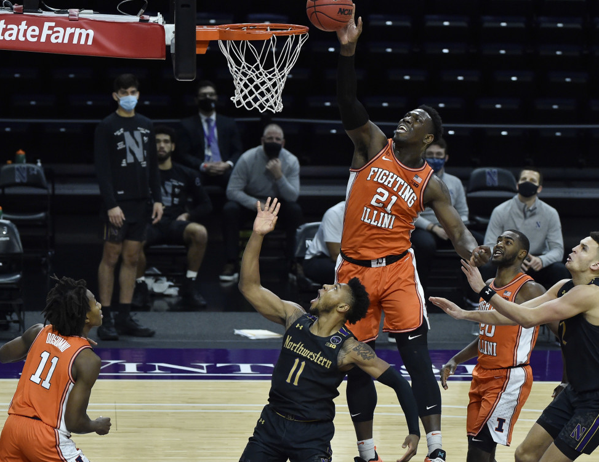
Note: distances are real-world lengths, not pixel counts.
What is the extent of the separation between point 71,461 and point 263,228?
5.48 ft

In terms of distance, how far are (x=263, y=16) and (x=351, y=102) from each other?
46.2ft

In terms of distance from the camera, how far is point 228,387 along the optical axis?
17774 millimetres

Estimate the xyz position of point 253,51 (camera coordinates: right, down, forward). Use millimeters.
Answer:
(-325, -1264, 14734)

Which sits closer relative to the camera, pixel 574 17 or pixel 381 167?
pixel 381 167

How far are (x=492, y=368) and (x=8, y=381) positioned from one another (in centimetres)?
633

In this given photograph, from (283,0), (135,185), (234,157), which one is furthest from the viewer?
(283,0)

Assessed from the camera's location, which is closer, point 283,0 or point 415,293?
point 415,293

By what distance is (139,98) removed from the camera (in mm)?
25652

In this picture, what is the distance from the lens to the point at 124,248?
1897 cm

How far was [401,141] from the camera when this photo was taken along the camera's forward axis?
491 inches

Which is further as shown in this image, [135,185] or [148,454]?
[135,185]

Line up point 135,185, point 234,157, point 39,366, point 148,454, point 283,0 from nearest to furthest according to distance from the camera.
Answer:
point 39,366 → point 148,454 → point 135,185 → point 234,157 → point 283,0

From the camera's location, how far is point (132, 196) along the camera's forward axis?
61.8 ft

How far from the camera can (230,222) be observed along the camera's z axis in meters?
21.8

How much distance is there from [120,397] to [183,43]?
18.8 feet

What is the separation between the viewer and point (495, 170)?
902 inches

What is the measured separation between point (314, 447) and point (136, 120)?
27.7 feet

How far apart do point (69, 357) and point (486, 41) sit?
1725cm

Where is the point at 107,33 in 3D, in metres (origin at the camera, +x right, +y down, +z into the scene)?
(-1.13, -1.16, 12.30)

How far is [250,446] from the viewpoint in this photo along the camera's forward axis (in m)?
10.9

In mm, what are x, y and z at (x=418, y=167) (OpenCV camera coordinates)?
(714, -385, 12596)

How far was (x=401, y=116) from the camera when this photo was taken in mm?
25723
